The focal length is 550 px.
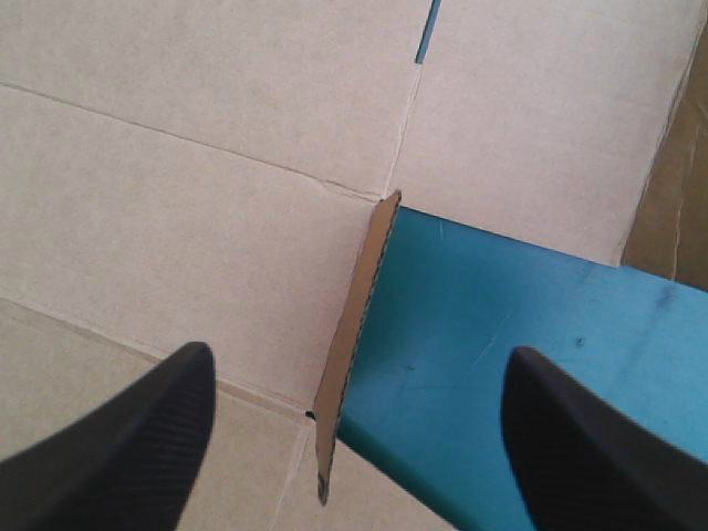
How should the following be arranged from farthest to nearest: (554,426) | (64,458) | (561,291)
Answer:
1. (561,291)
2. (554,426)
3. (64,458)

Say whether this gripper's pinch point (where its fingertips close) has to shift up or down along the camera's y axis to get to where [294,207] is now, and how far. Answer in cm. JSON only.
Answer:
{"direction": "up", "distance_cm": 4.7}

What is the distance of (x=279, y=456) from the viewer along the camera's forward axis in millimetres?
259

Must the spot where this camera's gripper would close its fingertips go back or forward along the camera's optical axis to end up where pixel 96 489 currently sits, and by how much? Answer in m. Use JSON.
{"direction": "back", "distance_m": 0.052}

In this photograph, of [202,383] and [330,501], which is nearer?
[202,383]

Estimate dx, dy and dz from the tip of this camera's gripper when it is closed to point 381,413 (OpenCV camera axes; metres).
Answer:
(0.012, 0.047, 0.127)

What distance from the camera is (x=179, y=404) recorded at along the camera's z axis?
0.331 feet

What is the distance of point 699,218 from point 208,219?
0.694 ft

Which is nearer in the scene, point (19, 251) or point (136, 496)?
point (136, 496)

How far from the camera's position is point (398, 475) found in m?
0.249

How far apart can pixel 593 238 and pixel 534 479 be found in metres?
0.148

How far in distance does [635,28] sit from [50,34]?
270 millimetres

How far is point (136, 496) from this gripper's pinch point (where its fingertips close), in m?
0.052

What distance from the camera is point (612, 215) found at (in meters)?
0.226

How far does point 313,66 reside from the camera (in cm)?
24.9

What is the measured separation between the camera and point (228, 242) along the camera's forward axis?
261 mm

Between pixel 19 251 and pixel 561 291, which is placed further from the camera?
pixel 19 251

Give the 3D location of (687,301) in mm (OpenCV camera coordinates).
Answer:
(135, 25, 223)

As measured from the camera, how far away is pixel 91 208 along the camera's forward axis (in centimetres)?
27.4

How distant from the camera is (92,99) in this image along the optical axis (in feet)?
0.892

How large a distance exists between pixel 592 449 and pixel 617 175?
171 millimetres

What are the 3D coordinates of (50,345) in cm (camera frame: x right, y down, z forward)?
(-15.4, 5.4, 28.2)

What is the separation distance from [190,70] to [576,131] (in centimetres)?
17.6

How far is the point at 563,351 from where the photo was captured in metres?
0.233

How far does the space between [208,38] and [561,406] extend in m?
0.230

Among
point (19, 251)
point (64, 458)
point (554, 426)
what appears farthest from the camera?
point (19, 251)

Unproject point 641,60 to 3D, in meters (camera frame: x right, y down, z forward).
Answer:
(0.116, -0.072, 0.222)
